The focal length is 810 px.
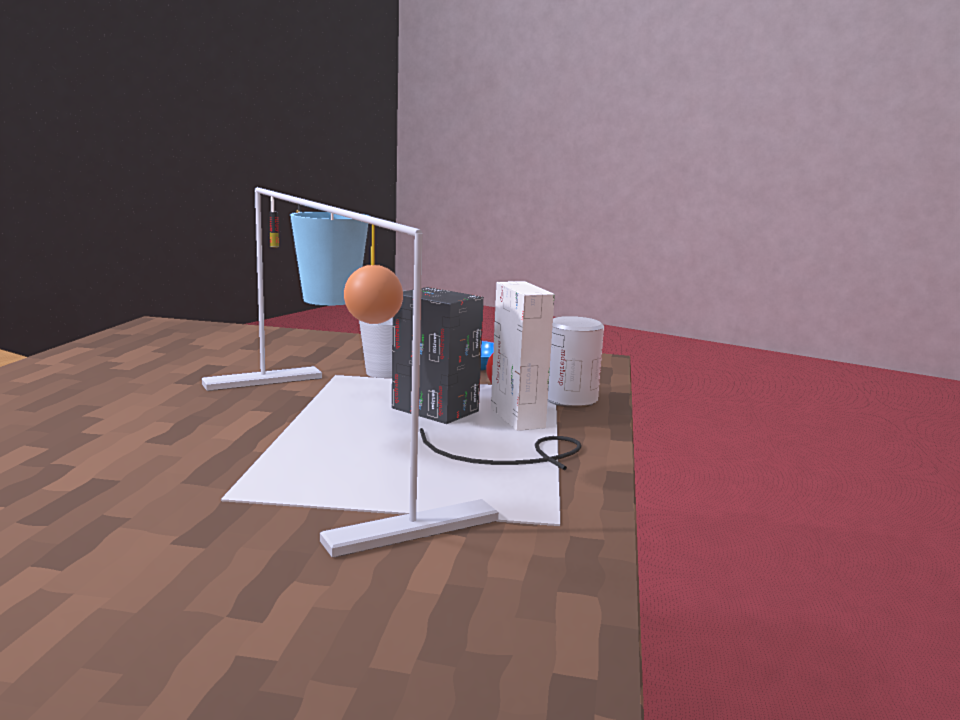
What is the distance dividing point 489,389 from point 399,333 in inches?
7.44

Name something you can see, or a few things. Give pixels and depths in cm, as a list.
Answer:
- ball (373, 294): 71.8 cm
- can (575, 361): 105.1 cm

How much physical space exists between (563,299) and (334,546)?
4.16 metres

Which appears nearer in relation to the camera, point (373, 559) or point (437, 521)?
point (373, 559)

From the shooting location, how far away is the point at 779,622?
175.2 centimetres

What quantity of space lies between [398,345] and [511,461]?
0.23 meters

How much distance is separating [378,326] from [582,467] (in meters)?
0.40

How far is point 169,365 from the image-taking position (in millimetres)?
1194

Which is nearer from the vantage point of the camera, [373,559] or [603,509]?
[373,559]

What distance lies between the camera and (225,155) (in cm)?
398.3

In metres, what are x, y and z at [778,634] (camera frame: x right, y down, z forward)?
(0.633, 0.582, 1.708)

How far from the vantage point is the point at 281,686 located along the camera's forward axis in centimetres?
51.0

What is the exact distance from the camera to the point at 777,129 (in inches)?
155.60

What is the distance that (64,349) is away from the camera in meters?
1.25

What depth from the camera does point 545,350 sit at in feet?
3.15

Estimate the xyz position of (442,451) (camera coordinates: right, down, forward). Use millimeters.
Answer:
(-41, 101, 889)

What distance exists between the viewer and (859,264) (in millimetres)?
3885
